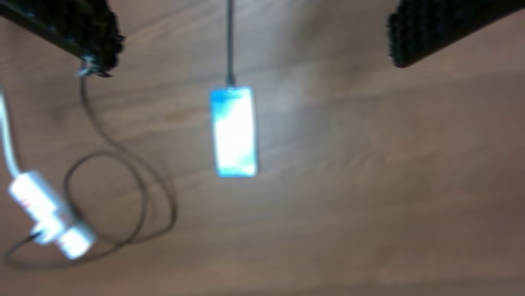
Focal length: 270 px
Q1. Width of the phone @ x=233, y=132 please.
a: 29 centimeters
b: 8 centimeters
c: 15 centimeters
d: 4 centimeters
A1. b

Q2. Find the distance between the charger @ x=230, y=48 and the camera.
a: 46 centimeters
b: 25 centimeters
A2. a

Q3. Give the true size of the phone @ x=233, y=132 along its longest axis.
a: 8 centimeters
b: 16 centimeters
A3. b

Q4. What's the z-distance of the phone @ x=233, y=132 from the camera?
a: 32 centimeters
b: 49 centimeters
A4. b

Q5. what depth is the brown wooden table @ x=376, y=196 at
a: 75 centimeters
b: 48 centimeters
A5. b

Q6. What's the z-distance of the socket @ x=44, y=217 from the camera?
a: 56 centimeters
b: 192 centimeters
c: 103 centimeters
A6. a

